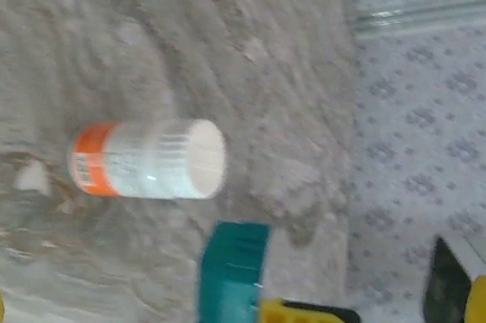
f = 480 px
Q1. Teleop here, how wide is the white pill bottle near 163,159 so I can set the jaws? Roughly is fine.
A1. 4 centimetres

Q2. From the camera, how far is the white pill bottle near 163,159? Roughly is fine.
A2. 24 centimetres

Q3. How long is it, the white pill bottle near 163,159? Roughly is fine.
A3. 9 centimetres

